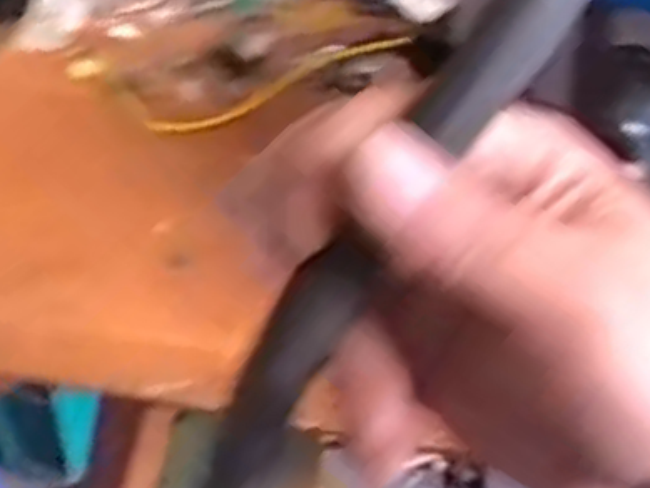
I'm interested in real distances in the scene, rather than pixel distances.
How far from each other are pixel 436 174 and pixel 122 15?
0.75 metres

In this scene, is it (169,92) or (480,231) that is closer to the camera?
(480,231)

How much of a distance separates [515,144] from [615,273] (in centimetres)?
3.5

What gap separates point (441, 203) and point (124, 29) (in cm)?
71.7

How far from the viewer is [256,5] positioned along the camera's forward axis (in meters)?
0.90

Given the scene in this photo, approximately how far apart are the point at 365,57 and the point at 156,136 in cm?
17.2

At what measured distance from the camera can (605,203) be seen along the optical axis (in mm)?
218

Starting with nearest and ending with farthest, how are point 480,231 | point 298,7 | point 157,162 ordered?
point 480,231, point 157,162, point 298,7

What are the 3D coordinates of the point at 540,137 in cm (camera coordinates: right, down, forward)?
(4.7, -2.3, 22.6)

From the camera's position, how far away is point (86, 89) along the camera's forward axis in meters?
0.78

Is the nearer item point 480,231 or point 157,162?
point 480,231

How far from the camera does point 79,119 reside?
784 millimetres

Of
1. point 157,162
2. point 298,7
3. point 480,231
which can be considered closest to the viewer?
point 480,231

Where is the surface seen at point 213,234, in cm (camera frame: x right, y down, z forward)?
(-8.2, -0.7, 78.6)

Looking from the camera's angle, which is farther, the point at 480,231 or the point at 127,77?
the point at 127,77

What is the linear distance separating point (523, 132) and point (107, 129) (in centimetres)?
59.0

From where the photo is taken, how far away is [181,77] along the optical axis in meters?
0.81

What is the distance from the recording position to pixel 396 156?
0.646 ft

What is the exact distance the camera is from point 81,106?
784 mm

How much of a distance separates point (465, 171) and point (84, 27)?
709 mm

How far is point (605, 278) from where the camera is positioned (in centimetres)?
21.1

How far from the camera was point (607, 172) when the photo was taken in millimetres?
224

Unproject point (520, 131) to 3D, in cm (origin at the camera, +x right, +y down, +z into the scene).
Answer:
(4.3, -2.5, 22.6)
